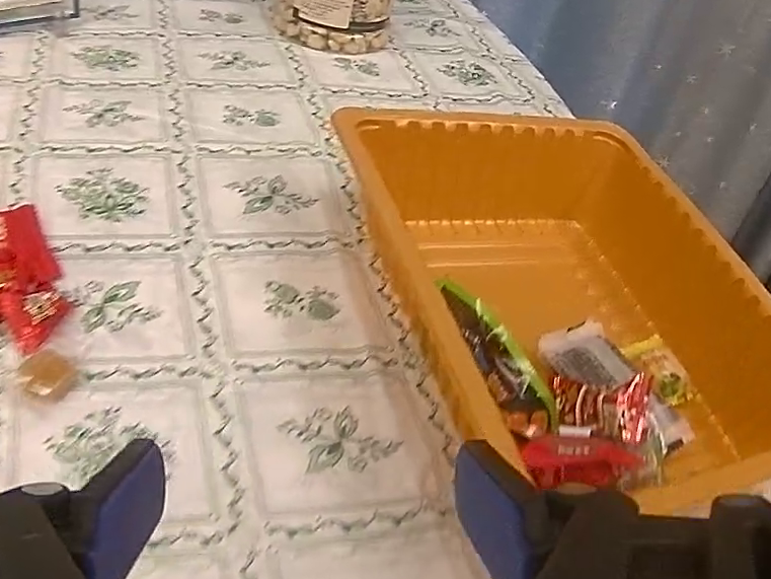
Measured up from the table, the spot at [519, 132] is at 59 mm.
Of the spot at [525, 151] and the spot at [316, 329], the spot at [316, 329] is lower.
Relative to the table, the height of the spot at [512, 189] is 23 mm.
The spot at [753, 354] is 46 mm above the table.
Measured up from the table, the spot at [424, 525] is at 0 mm.
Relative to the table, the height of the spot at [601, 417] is 30 mm.
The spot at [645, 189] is 55 mm above the table.
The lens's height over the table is 272 mm.
